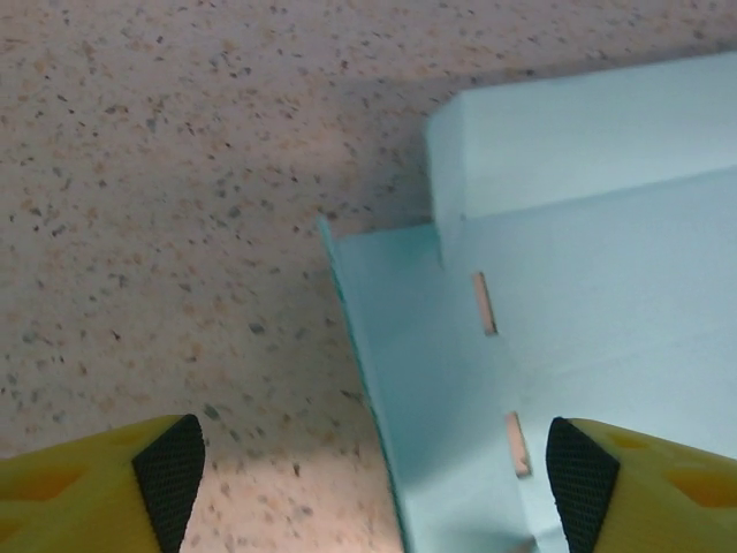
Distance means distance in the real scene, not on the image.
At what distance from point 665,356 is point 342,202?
0.121 meters

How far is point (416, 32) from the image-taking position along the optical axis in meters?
0.150

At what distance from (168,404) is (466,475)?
3.54 inches

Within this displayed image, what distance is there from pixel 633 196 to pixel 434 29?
90mm

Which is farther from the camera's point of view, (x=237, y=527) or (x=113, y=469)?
(x=237, y=527)

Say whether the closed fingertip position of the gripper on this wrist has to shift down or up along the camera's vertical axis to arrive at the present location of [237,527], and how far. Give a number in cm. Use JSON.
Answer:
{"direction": "down", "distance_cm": 3.6}

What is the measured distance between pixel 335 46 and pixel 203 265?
0.269 feet

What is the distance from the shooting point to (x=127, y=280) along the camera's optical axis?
0.127 m

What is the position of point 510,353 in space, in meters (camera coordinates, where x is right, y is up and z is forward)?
(0.045, -0.025, 0.143)

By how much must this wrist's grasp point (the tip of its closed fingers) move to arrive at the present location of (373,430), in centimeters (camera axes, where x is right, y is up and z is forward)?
(0.0, -1.2, 4.0)

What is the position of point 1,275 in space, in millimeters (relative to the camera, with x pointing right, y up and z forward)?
(-100, 0, 121)

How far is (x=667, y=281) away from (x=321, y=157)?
0.126 m

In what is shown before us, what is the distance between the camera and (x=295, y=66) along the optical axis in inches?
5.58

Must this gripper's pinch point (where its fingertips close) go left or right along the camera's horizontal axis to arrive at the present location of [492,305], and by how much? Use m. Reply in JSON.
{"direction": "right", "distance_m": 0.038}

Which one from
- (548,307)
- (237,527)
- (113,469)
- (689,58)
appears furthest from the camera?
(689,58)

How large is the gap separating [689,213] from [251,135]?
154mm

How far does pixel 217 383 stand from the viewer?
0.418 feet

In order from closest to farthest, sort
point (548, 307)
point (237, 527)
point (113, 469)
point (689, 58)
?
point (113, 469), point (237, 527), point (548, 307), point (689, 58)

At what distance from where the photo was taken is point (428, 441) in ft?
0.443

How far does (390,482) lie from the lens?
0.132 metres

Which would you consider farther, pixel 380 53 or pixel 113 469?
pixel 380 53

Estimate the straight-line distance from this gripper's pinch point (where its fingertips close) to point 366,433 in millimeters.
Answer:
41

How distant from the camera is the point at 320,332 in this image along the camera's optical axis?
0.134 m

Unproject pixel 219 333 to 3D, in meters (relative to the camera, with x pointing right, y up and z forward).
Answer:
(-0.043, -0.017, 0.129)

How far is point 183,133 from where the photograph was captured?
5.26 inches

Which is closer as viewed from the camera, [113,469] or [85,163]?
[113,469]

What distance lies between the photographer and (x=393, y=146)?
0.144 meters
